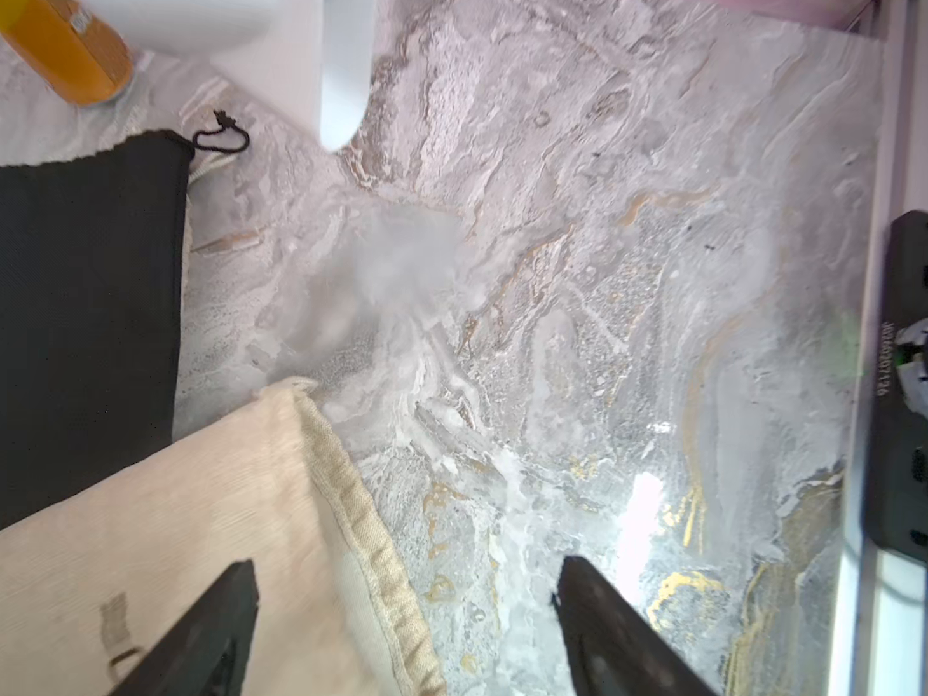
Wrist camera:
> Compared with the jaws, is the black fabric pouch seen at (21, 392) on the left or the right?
Hmm, left.
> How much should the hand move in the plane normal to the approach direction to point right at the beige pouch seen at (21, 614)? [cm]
In the gripper's frame, pointing the fingers straight at the beige pouch seen at (21, 614) calls for a shift of 16.6 cm left and 9.4 cm down.
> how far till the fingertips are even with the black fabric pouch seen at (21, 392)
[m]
Estimated 0.154 m.
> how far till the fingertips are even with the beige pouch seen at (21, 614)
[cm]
5.1 cm in the pointing direction.
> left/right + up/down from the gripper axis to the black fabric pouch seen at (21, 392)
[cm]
Move the gripper 23.4 cm left and 5.7 cm down.
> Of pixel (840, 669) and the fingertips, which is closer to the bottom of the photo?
Pixel (840, 669) is closer to the bottom edge than the fingertips.
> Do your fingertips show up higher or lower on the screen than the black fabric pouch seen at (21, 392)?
The fingertips are lower in the photo.
